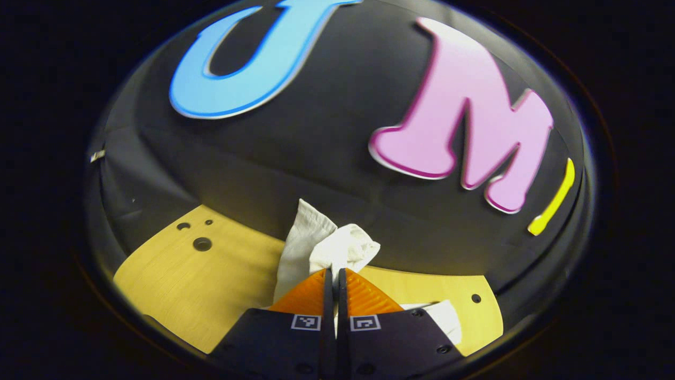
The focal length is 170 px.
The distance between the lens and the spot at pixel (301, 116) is 0.189 m.
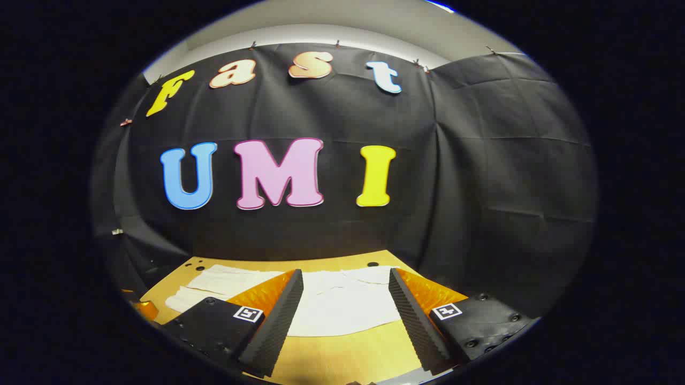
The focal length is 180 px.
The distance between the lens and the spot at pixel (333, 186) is 0.720 m.
